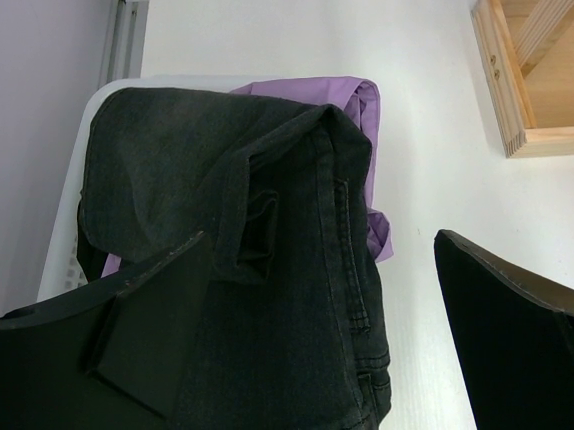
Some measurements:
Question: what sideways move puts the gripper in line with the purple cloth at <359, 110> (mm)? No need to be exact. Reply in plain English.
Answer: Approximately 30 mm right.

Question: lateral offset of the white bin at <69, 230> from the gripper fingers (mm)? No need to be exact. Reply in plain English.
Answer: From here, 219 mm left.

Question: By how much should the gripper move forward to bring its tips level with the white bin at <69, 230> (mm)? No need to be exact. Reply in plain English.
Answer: Still 107 mm.

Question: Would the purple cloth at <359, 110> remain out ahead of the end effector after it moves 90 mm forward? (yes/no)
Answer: Yes

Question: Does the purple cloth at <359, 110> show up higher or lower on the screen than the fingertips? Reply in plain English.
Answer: In the photo, the purple cloth at <359, 110> appears higher than the fingertips.

